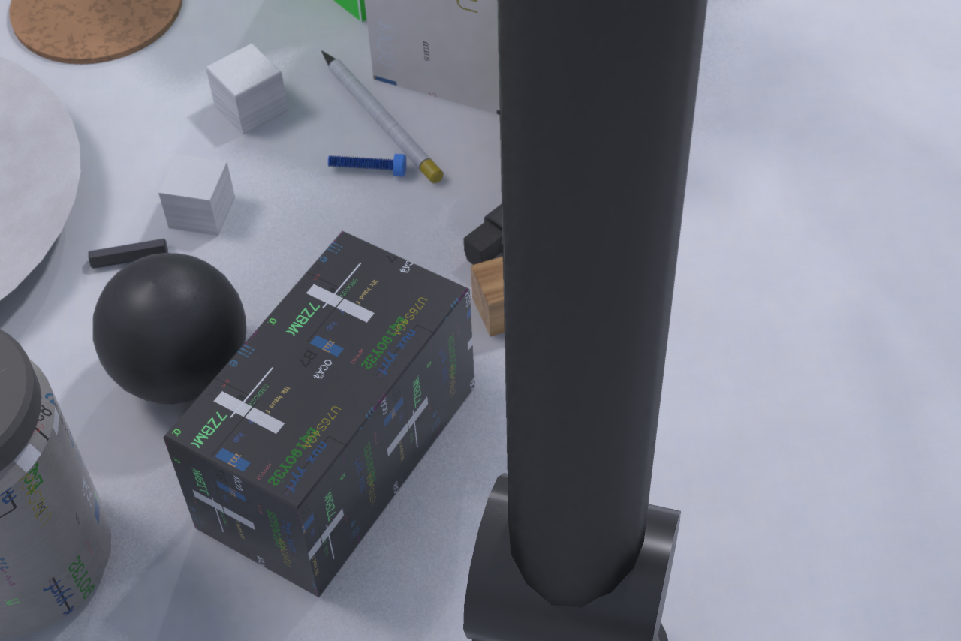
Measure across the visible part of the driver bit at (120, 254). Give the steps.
Physical size ≈ 3.8 cm
Edges: (88, 260), (167, 246)
Apparent size = √((167 − 88)² + (260 − 246)²) = 80 px
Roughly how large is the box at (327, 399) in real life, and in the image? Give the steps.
Physical size ≈ 14.2 cm
Edges: (222, 543), (424, 269)
Apparent size = √((424 − 222)² + (543 − 269)²) = 340 px
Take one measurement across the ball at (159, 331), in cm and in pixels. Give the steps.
Physical size ≈ 6.5 cm
Edges: (115, 382), (215, 268)
Apparent size = √((215 − 115)² + (382 − 268)²) = 152 px
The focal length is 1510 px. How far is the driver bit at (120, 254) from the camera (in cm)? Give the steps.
Depth = focal length × physical size / apparent size = 1510 × 3.8 / 80 = 71.7 cm
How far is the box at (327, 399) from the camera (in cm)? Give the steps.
Depth = focal length × physical size / apparent size = 1510 × 14.2 / 340 = 63.1 cm
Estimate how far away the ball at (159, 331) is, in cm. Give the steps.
Depth = focal length × physical size / apparent size = 1510 × 6.5 / 152 = 64.6 cm
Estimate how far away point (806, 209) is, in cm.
74.4
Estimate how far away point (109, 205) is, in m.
0.759
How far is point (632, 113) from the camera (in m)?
0.318
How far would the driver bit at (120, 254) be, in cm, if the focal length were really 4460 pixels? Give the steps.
Depth = focal length × physical size / apparent size = 4460 × 3.8 / 80 = 211.8 cm
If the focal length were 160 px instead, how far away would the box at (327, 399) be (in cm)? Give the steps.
Depth = focal length × physical size / apparent size = 160 × 14.2 / 340 = 6.7 cm
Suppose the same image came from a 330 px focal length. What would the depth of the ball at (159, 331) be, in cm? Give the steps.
Depth = focal length × physical size / apparent size = 330 × 6.5 / 152 = 14.1 cm
